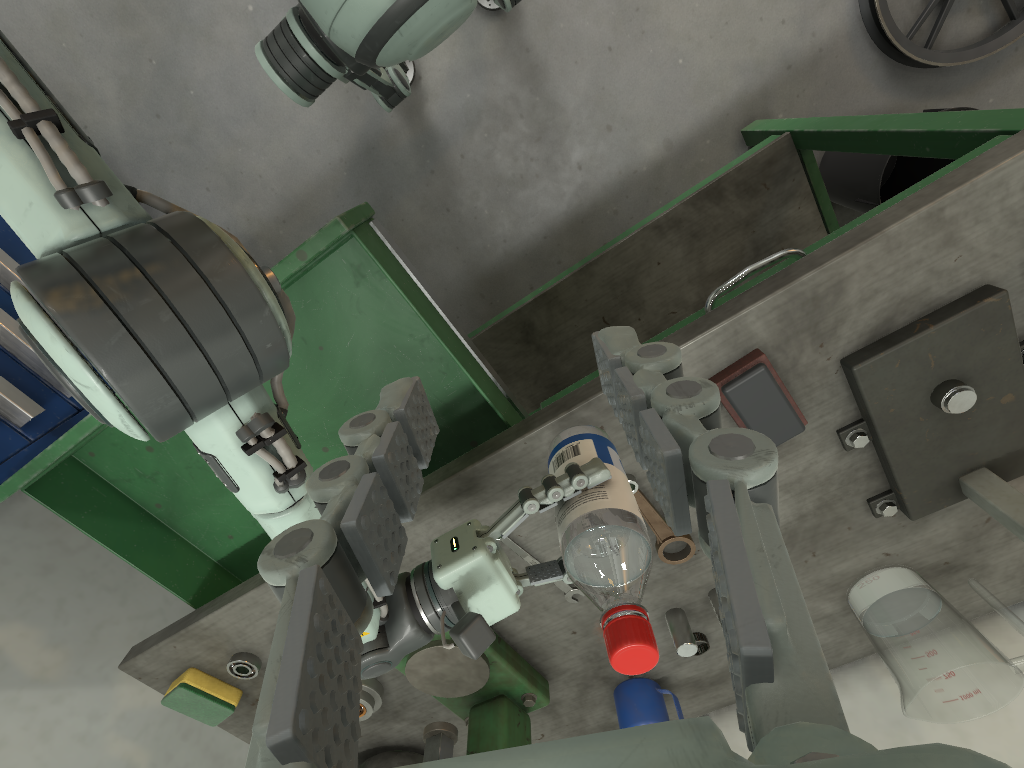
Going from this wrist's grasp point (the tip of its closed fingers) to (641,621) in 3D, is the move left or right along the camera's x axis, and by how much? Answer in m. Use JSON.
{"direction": "right", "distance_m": 0.089}

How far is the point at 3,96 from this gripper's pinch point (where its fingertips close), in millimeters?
248

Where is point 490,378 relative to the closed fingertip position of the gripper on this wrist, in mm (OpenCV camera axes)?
(-30, -15, 524)

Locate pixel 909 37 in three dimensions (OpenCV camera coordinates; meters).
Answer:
(0.902, -0.786, 1.105)

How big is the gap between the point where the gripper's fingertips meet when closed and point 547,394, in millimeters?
1141

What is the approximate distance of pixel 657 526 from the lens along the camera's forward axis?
2.031ft

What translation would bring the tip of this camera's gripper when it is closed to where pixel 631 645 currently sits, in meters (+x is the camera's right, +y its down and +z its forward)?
(0.078, 0.164, 0.170)

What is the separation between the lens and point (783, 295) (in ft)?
1.608

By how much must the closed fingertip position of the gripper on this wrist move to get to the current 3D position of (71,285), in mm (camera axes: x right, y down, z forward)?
(-162, -44, 29)

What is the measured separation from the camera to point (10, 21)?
3.637 feet

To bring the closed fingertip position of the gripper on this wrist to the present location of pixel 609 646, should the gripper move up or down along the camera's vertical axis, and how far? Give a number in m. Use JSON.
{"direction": "down", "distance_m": 0.170}

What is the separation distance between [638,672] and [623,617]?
0.120ft

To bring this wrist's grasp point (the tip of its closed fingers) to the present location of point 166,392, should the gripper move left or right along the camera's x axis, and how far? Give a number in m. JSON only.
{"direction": "left", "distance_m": 0.139}

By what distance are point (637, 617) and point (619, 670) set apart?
0.119 ft

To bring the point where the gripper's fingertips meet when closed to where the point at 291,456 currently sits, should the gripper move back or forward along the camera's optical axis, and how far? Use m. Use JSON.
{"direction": "forward", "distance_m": 0.112}

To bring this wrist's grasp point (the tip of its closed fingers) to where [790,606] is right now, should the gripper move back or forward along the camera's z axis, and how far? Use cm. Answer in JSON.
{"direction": "back", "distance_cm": 8.3}

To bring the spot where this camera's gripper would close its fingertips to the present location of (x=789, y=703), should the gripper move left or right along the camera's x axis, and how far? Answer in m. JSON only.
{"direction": "right", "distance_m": 0.032}

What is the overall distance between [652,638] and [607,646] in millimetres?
31

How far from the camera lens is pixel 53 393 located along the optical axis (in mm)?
808

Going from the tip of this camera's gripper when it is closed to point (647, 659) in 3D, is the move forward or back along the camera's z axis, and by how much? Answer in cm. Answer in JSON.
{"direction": "forward", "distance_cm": 17.6}
